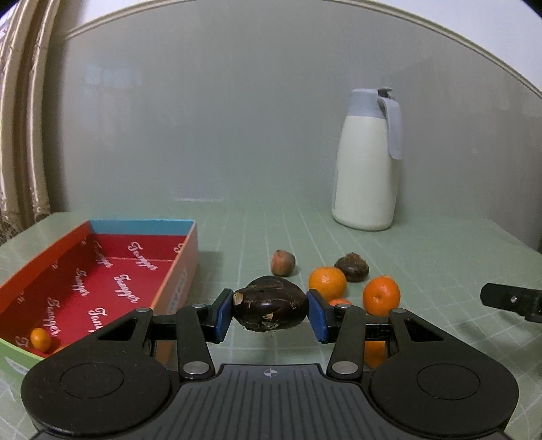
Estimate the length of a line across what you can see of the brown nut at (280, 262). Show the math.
Physical size ≈ 2.9 cm
Opposite edges: (271, 260), (295, 266)
Apparent size = sqrt((295 - 271)^2 + (266 - 260)^2) = 25 px
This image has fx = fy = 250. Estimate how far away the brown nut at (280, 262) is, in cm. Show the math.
Depth = focal length * physical size / apparent size = 250 * 2.9 / 25 = 29.0 cm
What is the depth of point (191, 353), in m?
0.067
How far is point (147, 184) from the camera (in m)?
0.540
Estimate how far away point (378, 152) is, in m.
0.391
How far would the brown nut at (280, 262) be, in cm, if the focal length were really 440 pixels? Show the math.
Depth = focal length * physical size / apparent size = 440 * 2.9 / 25 = 51.0 cm
